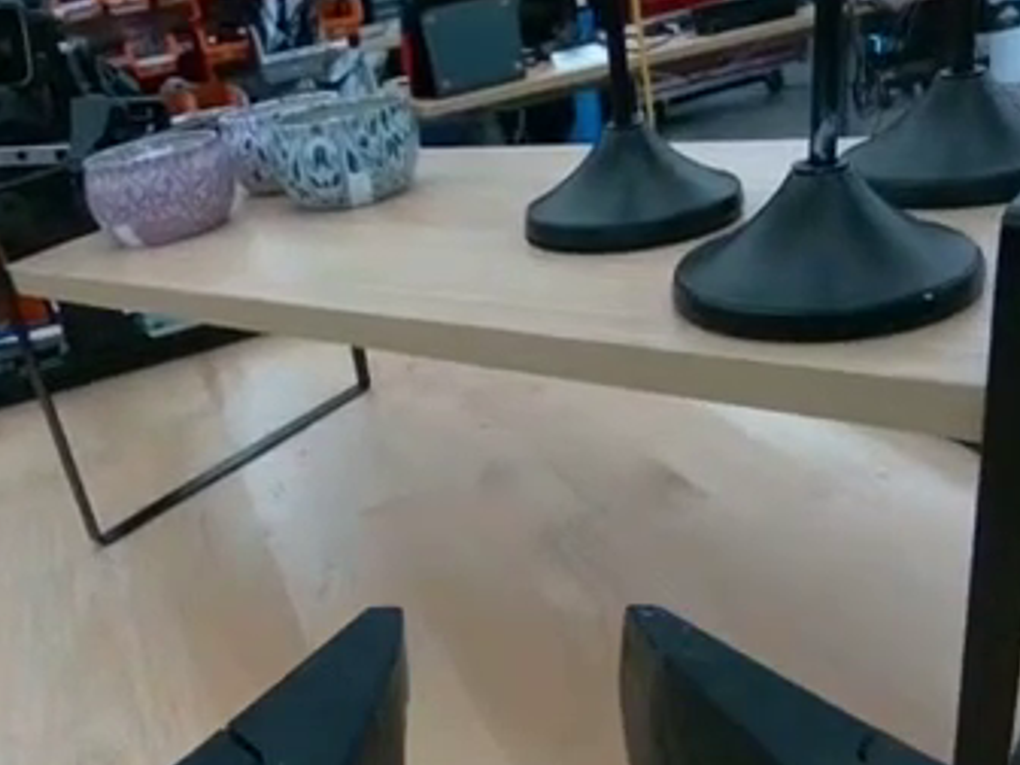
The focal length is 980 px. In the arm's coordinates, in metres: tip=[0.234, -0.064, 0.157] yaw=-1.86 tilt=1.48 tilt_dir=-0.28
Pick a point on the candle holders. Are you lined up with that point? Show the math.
Candle holders: pixel (830, 253)
Where the gripper would land if lowered vertically: below the picture
Gap right in the picture ≈ 0.083 m
Gap up in the picture ≈ 0.124 m
Picture right, in the arm's axes = (cos(yaw), sin(yaw)) = (cos(-1.86), sin(-1.86)) = (-0.285, -0.958)
Picture up, in the arm's axes = (-sin(yaw), cos(yaw)) = (0.958, -0.285)
Move = gap right × picture right + gap up × picture up = 0.083 × (-0.285, -0.958) + 0.124 × (0.958, -0.285) = (0.095, -0.115) m
New position = tip + move = (0.234, -0.064) + (0.095, -0.115) = (0.329, -0.179) m
Length of the move = √(0.095² + (-0.115)²) = 0.149 m
Lined up (within 0.02 m)? 0.149 ≥ 0.02, so no
